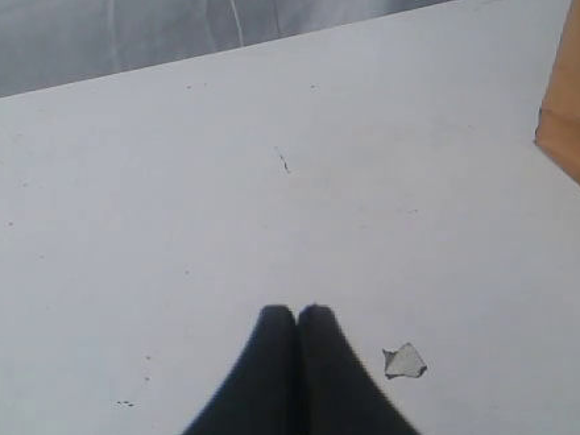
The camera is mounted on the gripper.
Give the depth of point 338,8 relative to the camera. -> approx. 79.1 cm
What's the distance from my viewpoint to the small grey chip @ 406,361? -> approx. 33.1 cm
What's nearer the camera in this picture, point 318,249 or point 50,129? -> point 318,249
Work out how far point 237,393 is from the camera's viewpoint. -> approx. 8.7 cm
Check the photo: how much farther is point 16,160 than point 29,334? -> approx. 18.0 cm
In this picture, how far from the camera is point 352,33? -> approx. 69.1 cm
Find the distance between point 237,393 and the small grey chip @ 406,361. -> approx. 25.7 cm
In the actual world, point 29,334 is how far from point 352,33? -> approx. 46.1 cm
